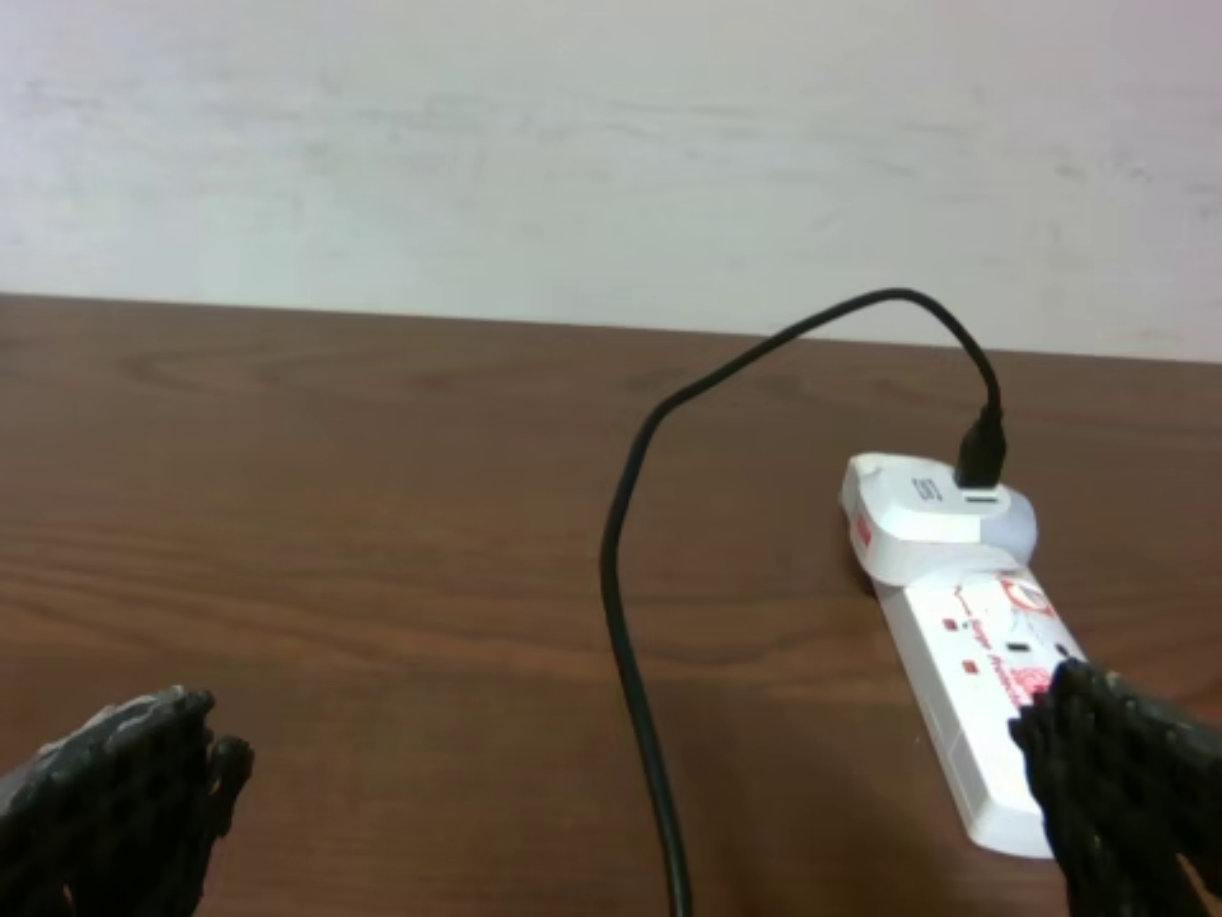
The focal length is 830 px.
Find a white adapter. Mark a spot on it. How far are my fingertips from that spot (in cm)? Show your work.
Where the fingertips would meet: at (596, 758), depth ≈ 9.5 cm
White adapter: at (943, 538), depth ≈ 34.9 cm
Forward = object depth − fingertip depth = 34.9 − 9.5 = 25.4 cm
Right of the fingertips ≈ 14.6 cm
Down from the fingertips ≈ 0.1 cm
Total distance = √(forward² + right² + down²) = √(25.4² + 14.6² + 0.1²) = 29.3 cm
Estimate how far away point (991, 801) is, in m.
0.257
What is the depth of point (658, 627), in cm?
34.6
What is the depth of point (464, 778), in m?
0.280
